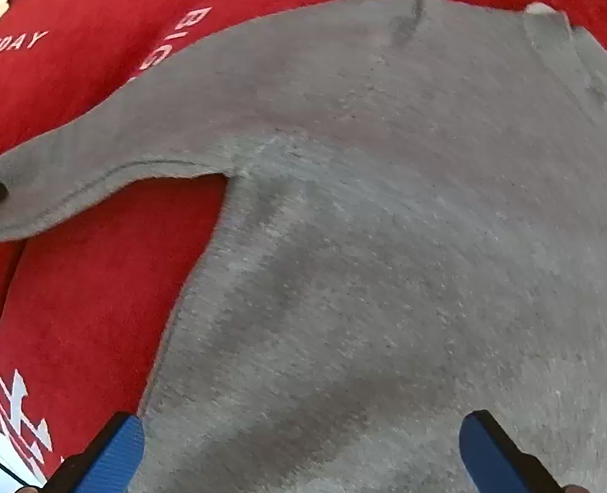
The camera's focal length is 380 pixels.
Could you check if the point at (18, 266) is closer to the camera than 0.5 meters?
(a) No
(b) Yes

(b) Yes

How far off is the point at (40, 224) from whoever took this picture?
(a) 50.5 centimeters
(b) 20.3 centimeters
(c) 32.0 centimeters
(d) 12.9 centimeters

(b) 20.3 centimeters

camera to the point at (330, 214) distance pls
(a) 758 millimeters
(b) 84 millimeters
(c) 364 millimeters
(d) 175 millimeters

(d) 175 millimeters

